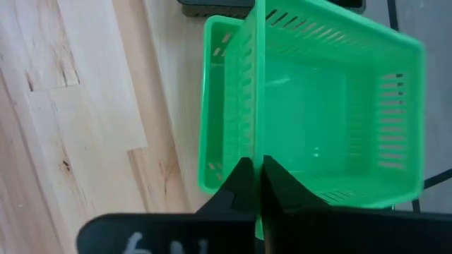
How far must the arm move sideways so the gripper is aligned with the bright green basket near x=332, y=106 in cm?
right by 9.6 cm

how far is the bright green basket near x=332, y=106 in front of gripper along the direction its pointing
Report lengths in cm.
12.8 cm

